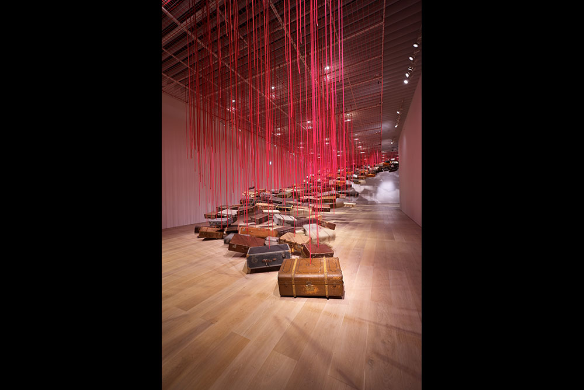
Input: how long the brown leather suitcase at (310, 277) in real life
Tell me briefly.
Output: About 2.4 ft.
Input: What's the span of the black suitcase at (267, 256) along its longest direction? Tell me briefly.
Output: Around 2.1 ft, longest side.
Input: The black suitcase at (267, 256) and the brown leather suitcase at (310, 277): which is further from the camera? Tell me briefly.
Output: The black suitcase is the more distant one.
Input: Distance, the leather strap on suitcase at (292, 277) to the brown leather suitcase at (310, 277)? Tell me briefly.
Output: Close to 0.7 ft.
